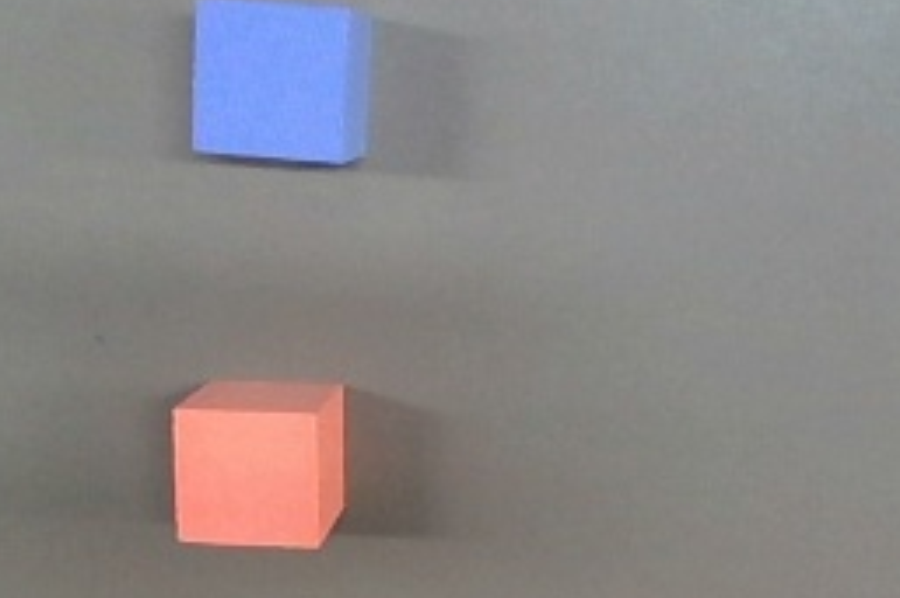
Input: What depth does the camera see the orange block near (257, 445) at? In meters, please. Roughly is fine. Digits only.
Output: 0.57
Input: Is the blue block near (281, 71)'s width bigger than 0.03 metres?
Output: yes
